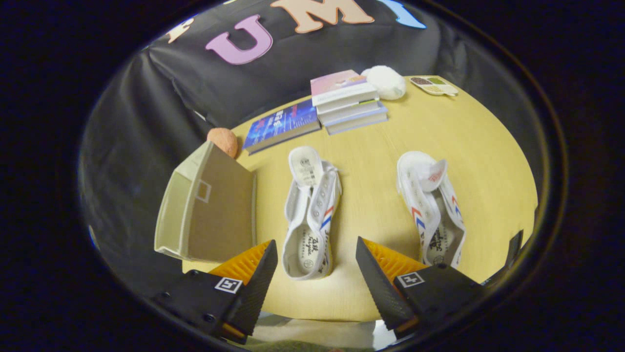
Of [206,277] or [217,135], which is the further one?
[217,135]

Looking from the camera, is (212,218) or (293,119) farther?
(293,119)

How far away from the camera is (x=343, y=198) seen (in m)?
0.28

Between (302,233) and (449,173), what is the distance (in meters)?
0.30

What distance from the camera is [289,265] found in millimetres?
197

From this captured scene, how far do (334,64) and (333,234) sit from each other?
30.91 inches

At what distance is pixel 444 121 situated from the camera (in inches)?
11.27

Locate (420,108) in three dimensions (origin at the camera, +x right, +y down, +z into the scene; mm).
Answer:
(294, -237, 336)

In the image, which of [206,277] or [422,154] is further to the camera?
[422,154]

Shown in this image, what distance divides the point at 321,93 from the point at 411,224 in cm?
40.5

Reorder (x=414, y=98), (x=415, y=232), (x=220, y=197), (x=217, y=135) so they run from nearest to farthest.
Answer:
1. (x=415, y=232)
2. (x=220, y=197)
3. (x=414, y=98)
4. (x=217, y=135)

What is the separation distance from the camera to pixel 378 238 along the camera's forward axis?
0.730 ft

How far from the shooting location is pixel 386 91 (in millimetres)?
341

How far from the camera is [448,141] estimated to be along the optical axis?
25.9 centimetres

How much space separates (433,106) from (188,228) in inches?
25.26

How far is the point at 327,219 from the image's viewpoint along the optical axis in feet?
0.68

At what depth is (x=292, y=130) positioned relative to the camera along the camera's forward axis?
0.42 meters

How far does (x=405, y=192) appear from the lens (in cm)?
21.6

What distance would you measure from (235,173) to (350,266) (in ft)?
1.03

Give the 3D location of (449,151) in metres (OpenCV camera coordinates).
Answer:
(0.283, -0.075, 0.248)

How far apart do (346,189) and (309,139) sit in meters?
0.20

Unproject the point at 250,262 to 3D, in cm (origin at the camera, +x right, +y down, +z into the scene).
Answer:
(-4.7, 6.6, 9.6)

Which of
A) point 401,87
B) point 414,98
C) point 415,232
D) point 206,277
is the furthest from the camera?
point 414,98
